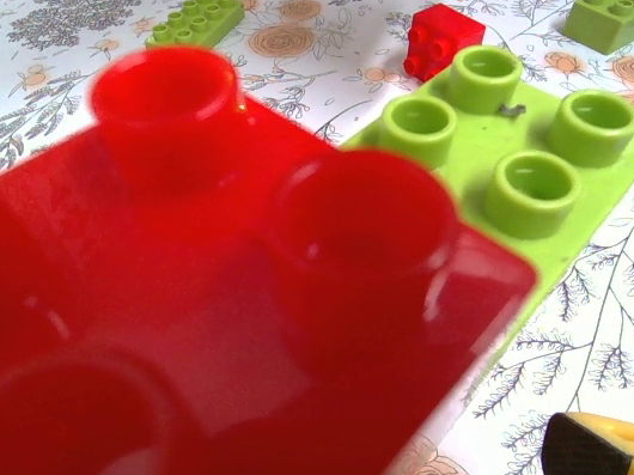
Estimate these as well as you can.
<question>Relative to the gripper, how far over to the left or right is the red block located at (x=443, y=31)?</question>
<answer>6 centimeters right</answer>
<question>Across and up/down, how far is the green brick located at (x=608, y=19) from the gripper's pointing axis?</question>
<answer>16 centimeters right / 8 centimeters up</answer>
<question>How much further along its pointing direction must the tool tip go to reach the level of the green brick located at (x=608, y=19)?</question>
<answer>22 centimeters</answer>
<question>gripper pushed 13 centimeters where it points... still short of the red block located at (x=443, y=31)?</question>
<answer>Yes</answer>
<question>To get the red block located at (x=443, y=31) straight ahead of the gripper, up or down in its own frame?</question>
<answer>Up</answer>
